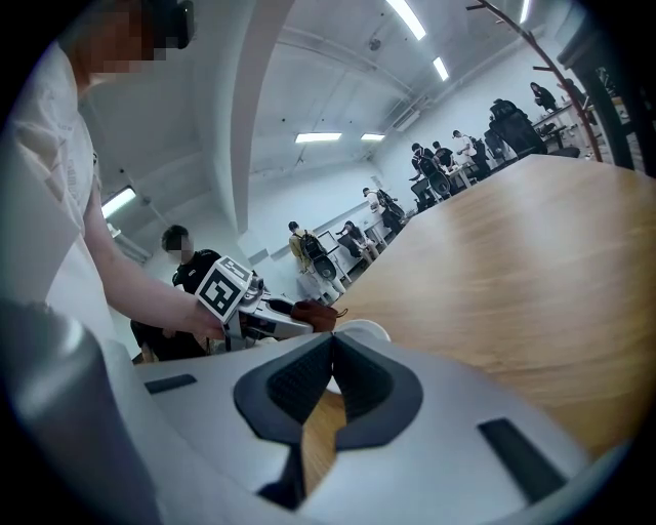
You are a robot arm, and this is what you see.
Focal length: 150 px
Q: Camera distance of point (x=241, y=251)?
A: 262.2 cm.
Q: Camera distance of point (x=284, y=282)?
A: 289.8 cm.
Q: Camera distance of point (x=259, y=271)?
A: 268.3 cm.
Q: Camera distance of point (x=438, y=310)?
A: 20.9 cm.
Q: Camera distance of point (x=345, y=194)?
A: 408.6 cm.
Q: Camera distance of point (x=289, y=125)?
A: 230.9 cm.
